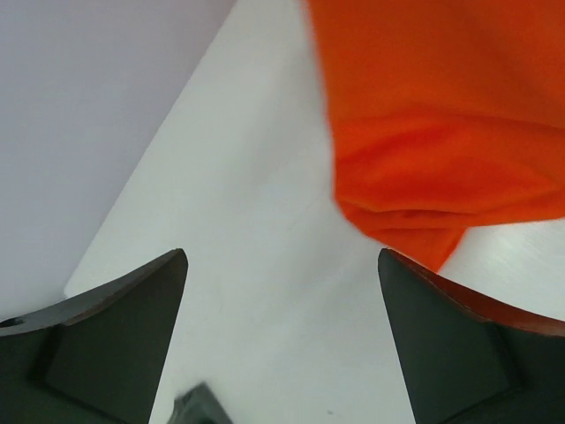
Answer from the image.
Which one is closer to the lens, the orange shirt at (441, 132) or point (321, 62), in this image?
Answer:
the orange shirt at (441, 132)
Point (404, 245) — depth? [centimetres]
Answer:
33.3 cm
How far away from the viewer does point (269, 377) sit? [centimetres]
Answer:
41.6 cm
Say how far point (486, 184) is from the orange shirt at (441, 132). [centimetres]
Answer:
6.0 cm
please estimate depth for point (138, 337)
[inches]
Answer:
4.1 in
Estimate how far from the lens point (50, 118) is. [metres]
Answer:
0.391 m
